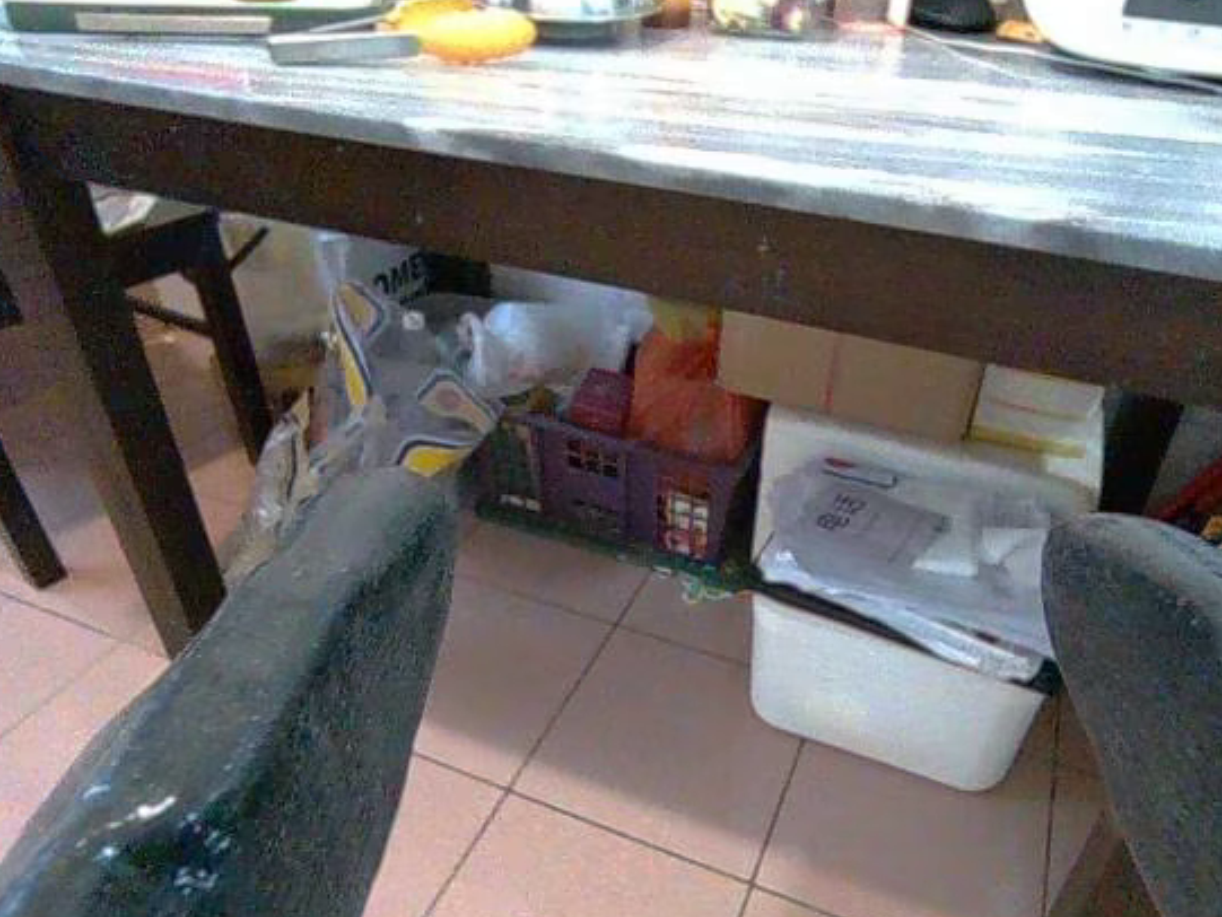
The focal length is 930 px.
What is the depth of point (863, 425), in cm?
107.9
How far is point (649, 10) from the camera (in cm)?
77.9
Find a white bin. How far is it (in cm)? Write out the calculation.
Pixel: (836, 685)
Edge pixels: (752, 655), (1019, 747)
Apparent span = √((1019 − 752)² + (747 − 655)²) = 282 px
Real span ≈ 28.8 cm
Depth = focal length × real span ÷ apparent span = 930 × 28.8 ÷ 282 = 95.0 cm
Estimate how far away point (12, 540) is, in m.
1.159
